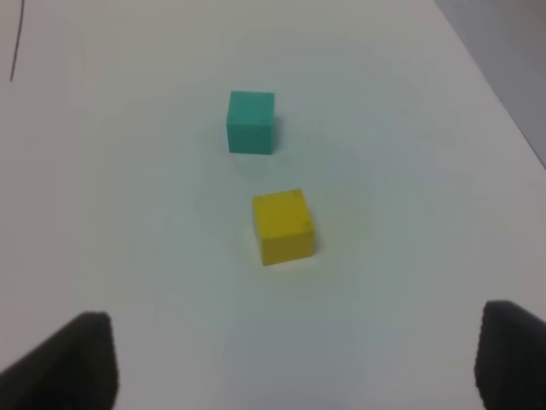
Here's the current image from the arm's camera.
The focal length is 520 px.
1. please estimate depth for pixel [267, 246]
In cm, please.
40 centimeters.
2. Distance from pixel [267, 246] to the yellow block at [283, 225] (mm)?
20 millimeters.
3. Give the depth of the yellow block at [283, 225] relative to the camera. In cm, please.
40 centimeters.
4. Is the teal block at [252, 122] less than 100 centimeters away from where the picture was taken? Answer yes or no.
Yes.
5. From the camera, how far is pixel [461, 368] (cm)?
37 centimeters.
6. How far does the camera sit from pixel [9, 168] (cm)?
48 centimeters.
